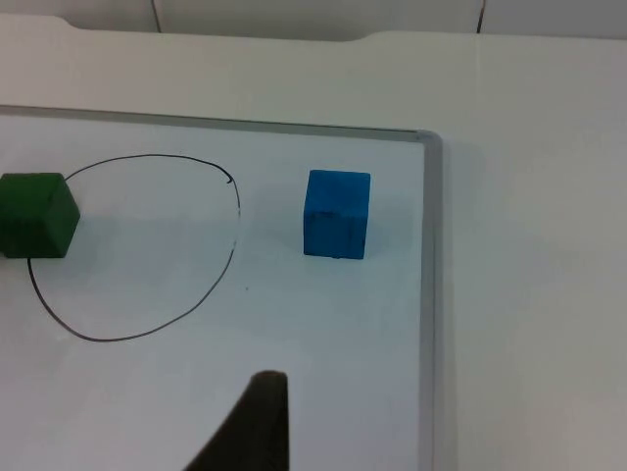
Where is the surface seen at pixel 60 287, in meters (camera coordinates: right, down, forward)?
(-0.197, 0.028, 0.470)

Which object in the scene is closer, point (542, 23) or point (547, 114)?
point (547, 114)

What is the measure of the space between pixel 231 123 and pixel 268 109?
0.150 feet

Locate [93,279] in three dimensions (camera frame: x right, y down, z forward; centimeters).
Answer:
(-17.3, 2.1, 47.4)

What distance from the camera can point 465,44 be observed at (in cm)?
69.5

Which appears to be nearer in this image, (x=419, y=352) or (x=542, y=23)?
(x=419, y=352)

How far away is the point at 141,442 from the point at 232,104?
0.369 meters

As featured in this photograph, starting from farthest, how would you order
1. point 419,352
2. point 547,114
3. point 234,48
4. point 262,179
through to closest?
point 234,48
point 547,114
point 262,179
point 419,352

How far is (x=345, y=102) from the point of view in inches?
24.67

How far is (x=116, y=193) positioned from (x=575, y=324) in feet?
1.295

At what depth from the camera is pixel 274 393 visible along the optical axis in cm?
10.5

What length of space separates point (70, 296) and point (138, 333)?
69 mm

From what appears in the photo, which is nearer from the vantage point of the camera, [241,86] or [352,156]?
[352,156]

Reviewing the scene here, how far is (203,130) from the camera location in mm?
595

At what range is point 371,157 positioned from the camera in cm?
56.2

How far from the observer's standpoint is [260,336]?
43.5 cm

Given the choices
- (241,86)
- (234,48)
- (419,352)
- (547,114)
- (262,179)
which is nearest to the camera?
(419,352)

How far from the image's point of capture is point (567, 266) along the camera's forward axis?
1.560 feet

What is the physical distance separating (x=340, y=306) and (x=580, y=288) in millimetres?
184

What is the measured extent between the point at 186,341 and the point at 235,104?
0.294m

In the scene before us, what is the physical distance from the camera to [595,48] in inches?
26.83

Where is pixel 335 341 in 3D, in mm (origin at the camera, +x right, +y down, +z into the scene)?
(17, 65, 431)

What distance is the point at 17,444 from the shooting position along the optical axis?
387 mm
